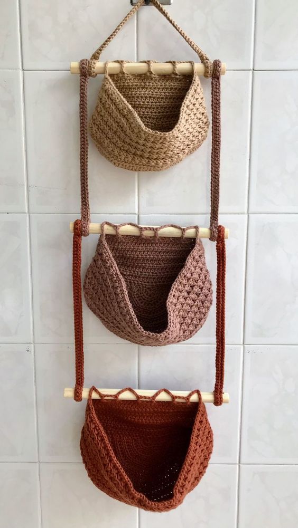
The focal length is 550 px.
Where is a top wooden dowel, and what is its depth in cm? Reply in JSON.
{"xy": [145, 67], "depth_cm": 82.6}
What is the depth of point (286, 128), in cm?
88.6
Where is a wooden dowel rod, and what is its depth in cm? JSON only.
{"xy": [146, 393], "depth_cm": 90.4}
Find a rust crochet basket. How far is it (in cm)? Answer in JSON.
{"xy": [146, 448], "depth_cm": 91.9}
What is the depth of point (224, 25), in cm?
86.0
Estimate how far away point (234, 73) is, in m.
0.871
